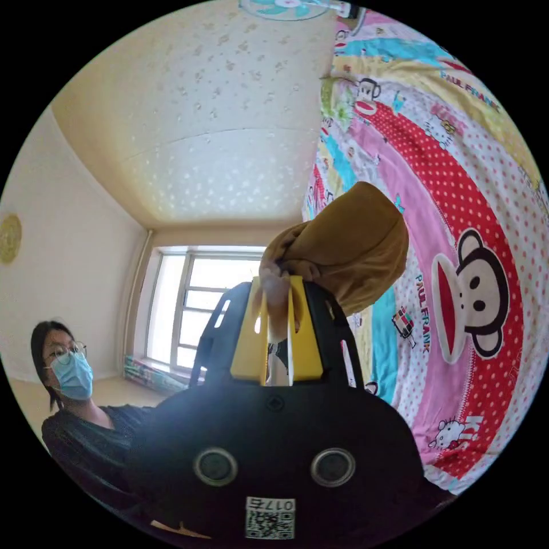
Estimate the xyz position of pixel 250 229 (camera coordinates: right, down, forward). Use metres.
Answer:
(-0.297, -0.704, 2.136)

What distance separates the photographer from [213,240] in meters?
2.14

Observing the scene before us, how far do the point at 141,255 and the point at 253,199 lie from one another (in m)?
2.04

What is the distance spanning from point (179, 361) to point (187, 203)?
2173 mm

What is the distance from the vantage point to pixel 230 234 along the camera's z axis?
213.9cm

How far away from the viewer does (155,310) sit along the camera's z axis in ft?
7.32

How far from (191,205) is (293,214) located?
1264 mm

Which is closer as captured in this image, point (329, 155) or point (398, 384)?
point (398, 384)

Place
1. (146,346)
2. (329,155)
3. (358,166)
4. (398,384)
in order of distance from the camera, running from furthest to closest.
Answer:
(146,346)
(329,155)
(358,166)
(398,384)

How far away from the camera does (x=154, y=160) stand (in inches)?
39.40

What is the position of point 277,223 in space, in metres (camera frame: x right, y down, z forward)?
(0.073, -0.763, 2.055)

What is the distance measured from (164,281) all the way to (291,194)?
2.38 m

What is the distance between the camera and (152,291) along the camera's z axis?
89.76 inches

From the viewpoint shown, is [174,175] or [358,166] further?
[174,175]

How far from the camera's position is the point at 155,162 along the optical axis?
102.5 cm

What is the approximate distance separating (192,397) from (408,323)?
45.8 cm

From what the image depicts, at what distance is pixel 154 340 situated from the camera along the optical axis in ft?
6.88

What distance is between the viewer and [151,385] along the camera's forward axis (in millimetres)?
1547

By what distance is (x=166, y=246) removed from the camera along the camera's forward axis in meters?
2.18

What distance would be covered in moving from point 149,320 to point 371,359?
9.713 feet

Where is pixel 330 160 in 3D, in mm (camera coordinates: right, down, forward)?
(365, -752, 797)

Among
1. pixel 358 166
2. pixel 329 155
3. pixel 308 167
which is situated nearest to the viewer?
pixel 358 166
